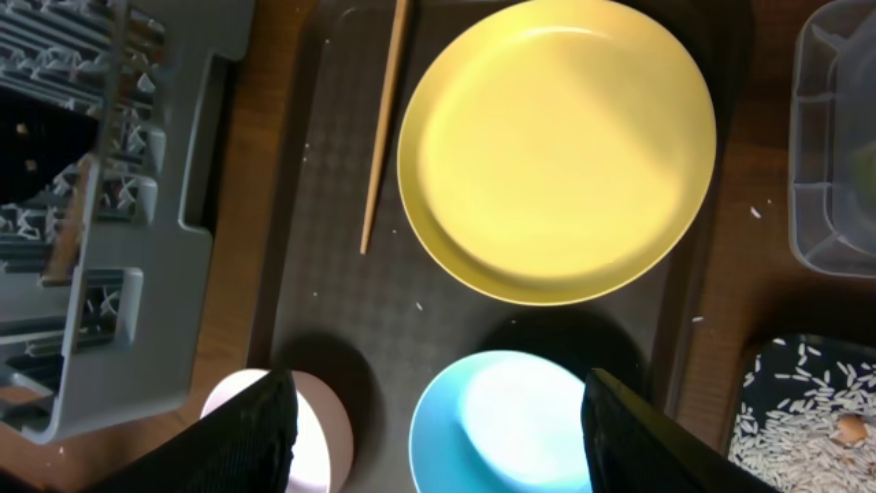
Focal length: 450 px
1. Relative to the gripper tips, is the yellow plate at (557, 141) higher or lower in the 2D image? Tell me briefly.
In the 2D image, the yellow plate at (557, 141) appears higher than the gripper tips.
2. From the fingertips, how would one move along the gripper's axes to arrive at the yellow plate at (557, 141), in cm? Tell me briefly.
7.6 cm to the right, 1.5 cm up and 20.6 cm forward.
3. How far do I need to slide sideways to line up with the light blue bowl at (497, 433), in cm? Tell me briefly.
4.0 cm to the right, more or less.
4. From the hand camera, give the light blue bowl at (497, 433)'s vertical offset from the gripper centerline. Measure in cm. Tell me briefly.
Roughly 15.5 cm down.
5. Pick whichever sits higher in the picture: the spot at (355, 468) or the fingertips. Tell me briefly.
In the picture, the fingertips appear higher than the spot at (355, 468).
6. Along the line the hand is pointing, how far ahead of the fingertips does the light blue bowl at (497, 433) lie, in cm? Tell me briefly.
About 13.5 cm.
